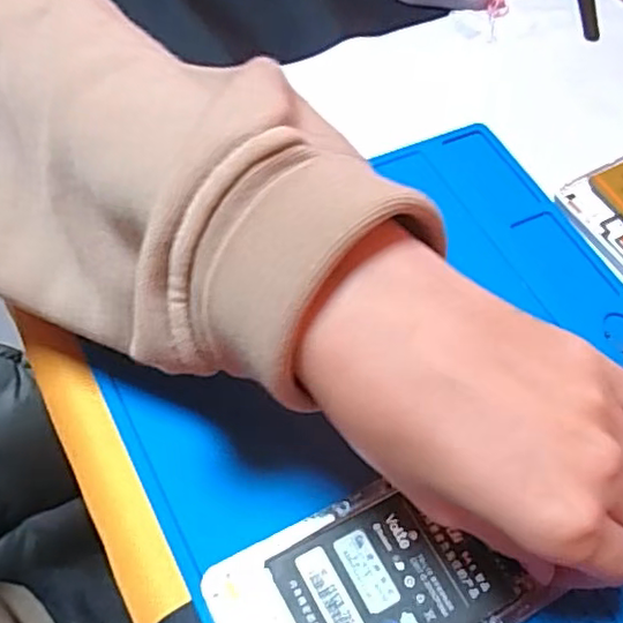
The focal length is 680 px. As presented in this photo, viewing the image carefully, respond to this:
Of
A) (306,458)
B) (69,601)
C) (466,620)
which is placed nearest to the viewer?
(466,620)

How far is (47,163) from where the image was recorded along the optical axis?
0.230 metres

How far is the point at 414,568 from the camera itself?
232 mm

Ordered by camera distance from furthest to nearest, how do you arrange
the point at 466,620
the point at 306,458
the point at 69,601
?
the point at 69,601 > the point at 306,458 > the point at 466,620

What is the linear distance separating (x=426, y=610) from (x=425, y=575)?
0.013 m

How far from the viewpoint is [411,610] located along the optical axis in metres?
0.224

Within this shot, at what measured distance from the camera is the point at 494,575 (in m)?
0.229

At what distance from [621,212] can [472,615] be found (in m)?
0.215

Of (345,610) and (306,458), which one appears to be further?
(306,458)

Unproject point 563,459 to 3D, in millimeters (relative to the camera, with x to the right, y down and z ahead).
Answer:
(66, 39, 167)

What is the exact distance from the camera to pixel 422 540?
23.8 centimetres

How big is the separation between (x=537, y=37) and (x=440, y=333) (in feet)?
1.062

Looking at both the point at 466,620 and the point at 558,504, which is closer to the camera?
the point at 558,504

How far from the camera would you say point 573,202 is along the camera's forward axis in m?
0.339

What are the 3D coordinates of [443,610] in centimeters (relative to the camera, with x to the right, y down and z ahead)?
(4.6, 10.5, 22.3)

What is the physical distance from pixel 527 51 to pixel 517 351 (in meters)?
0.298

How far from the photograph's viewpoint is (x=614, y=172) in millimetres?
343

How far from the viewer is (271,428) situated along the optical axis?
10.98 inches

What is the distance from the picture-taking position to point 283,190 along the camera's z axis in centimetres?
18.1

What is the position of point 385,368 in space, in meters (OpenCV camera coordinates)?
(0.020, 0.015, 0.172)

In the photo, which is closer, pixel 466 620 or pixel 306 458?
pixel 466 620

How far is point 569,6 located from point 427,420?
37.1 cm

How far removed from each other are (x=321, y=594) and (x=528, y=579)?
0.075 m
